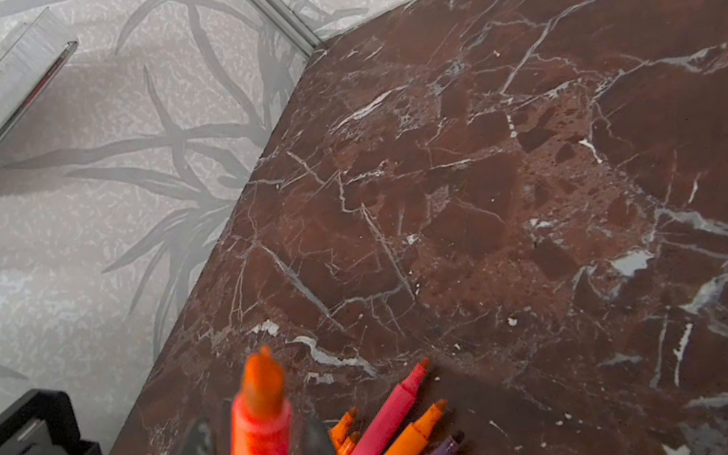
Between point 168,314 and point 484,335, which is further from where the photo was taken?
point 168,314

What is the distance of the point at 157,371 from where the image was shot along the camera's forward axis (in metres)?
0.663

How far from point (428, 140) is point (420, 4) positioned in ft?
0.832

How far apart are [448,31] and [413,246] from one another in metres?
0.274

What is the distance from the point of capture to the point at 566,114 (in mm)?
440

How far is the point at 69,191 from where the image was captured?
65.2cm

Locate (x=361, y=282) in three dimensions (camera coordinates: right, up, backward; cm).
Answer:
(-0.8, -4.7, -49.7)

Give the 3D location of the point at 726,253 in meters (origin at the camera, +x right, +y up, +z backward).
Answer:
(0.187, -0.009, -0.326)

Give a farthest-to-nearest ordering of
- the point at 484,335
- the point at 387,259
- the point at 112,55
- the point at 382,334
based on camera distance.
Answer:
the point at 112,55
the point at 387,259
the point at 382,334
the point at 484,335

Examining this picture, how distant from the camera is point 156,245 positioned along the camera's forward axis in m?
0.745

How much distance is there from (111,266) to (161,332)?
0.125m

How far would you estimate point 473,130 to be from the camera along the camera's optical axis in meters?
0.499

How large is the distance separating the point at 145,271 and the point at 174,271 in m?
0.046

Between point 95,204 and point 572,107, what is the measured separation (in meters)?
0.606

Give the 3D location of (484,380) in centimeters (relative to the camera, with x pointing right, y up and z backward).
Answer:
(7.3, -9.1, -37.5)

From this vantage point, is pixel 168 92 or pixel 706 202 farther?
pixel 168 92

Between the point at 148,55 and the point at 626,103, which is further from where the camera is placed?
the point at 148,55

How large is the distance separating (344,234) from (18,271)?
0.449m

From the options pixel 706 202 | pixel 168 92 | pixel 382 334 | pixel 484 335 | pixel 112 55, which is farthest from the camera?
pixel 168 92

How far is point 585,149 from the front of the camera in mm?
413

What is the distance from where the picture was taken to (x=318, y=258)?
561 mm

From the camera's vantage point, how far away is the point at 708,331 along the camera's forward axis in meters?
0.314

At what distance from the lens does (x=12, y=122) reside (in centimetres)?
51.3
